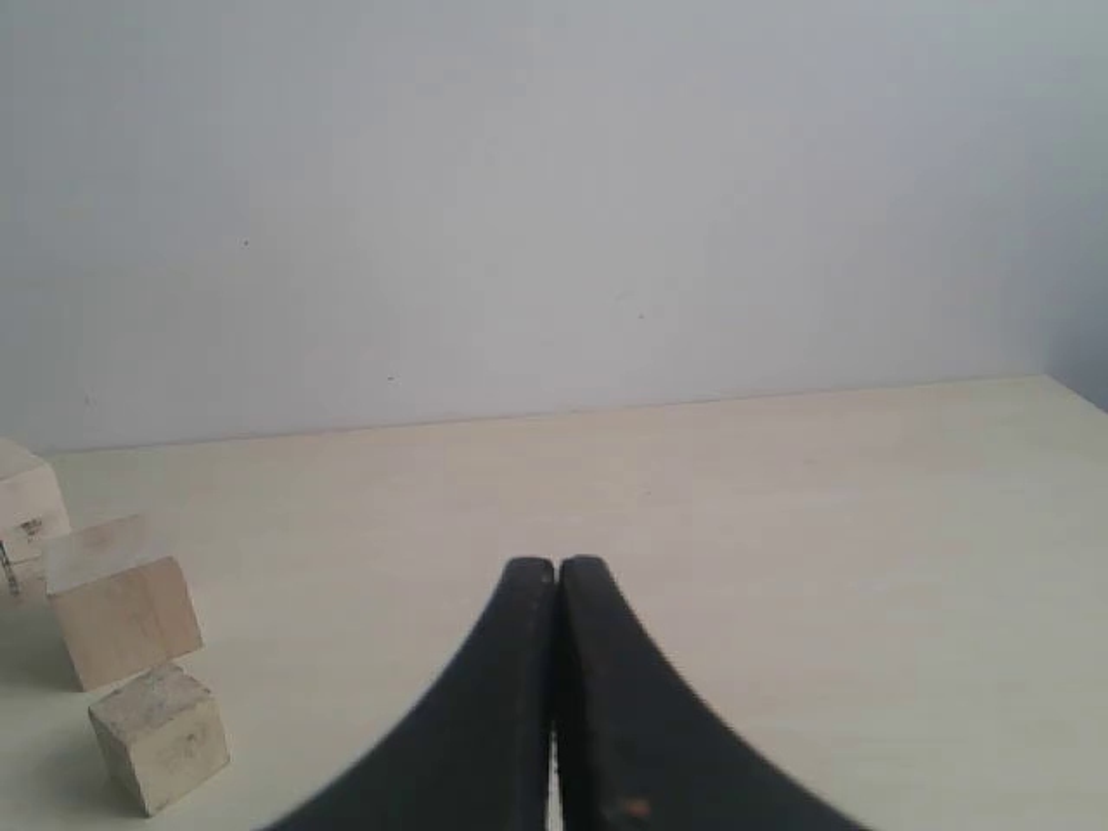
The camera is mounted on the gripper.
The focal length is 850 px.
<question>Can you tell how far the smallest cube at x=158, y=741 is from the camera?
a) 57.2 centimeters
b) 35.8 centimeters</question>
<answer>b</answer>
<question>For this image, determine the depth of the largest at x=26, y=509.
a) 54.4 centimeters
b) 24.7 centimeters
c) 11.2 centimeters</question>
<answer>a</answer>
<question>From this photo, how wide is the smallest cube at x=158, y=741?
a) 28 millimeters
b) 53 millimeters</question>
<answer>b</answer>
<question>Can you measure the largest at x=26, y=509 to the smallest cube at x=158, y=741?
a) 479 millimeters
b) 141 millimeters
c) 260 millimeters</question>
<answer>c</answer>
